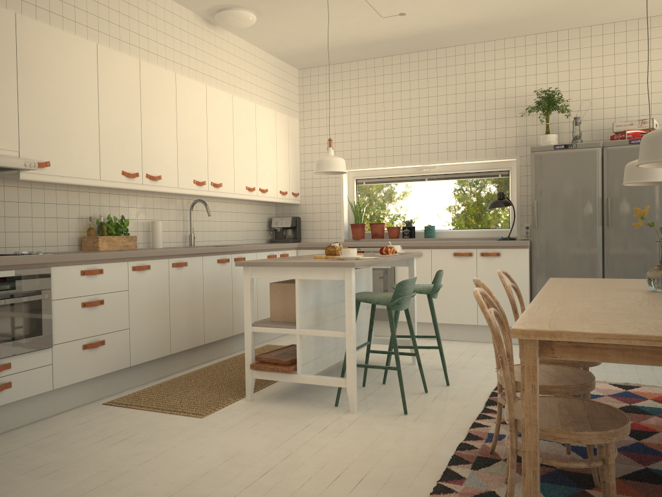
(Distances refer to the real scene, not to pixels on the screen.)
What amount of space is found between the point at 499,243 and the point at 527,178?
0.87 metres

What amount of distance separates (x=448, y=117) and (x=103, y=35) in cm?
337

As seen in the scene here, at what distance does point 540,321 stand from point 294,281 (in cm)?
217

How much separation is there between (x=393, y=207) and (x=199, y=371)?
292cm

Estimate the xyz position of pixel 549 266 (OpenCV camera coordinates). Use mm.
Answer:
(1907, 192, 4997)

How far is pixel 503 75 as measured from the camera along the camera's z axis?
5.62m

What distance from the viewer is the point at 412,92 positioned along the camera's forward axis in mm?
5994

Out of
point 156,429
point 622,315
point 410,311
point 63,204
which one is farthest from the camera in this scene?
point 410,311

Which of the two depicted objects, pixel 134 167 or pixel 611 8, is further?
pixel 611 8

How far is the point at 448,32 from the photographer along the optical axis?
5.41 meters

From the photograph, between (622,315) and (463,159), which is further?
(463,159)

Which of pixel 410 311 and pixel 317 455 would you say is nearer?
pixel 317 455

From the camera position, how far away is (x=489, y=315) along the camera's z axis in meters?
1.83

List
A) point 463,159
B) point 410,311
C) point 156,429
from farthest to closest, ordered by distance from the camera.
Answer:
1. point 463,159
2. point 410,311
3. point 156,429

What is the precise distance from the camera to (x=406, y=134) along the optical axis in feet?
19.8

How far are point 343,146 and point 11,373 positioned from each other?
4.17m

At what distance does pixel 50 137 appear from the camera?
138 inches

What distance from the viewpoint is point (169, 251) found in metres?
4.11

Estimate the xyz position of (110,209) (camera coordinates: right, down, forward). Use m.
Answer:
(-1.68, -0.27, 4.37)

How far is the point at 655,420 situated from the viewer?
3.02 meters

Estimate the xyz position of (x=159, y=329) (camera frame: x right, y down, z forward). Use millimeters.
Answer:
(-1213, 598, 4050)

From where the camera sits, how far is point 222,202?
18.8 feet

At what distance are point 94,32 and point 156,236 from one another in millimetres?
1598
